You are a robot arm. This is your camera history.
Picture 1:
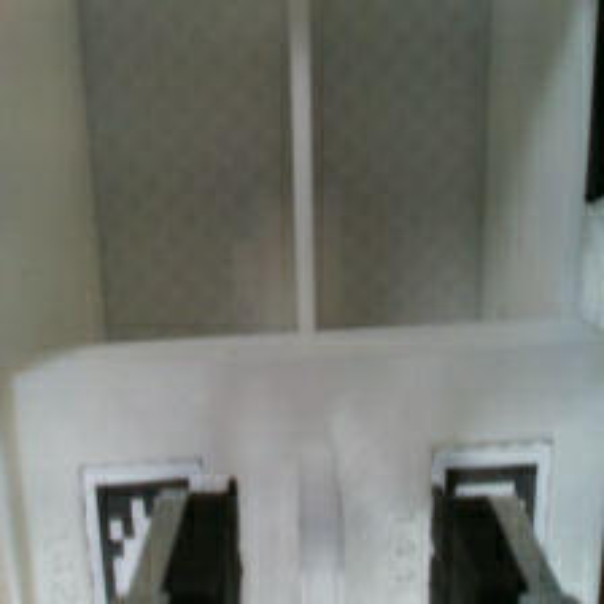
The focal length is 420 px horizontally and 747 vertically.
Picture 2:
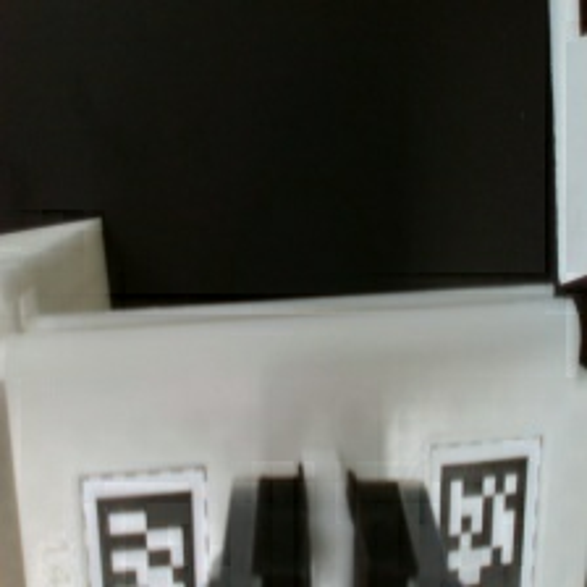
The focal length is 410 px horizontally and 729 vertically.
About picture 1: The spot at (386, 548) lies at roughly 9.3 cm from the camera.
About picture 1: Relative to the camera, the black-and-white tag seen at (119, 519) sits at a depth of 8.2 cm.
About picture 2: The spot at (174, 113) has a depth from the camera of 14.3 cm.
